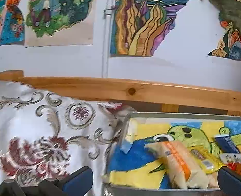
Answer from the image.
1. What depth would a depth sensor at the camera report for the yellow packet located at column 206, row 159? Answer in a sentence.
The camera sees the yellow packet located at column 206, row 159 at a depth of 0.338 m.
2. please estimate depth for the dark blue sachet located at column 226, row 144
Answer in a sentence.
The camera is separated from the dark blue sachet located at column 226, row 144 by 0.394 m.
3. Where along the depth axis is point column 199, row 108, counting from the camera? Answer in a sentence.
Measured from the camera, point column 199, row 108 is 0.490 m away.
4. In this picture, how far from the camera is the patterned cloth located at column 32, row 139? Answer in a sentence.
The patterned cloth located at column 32, row 139 is at a depth of 0.332 m.
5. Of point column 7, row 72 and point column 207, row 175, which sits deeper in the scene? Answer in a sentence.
Comparing point column 7, row 72 with point column 207, row 175, the object at greater depth is point column 7, row 72.
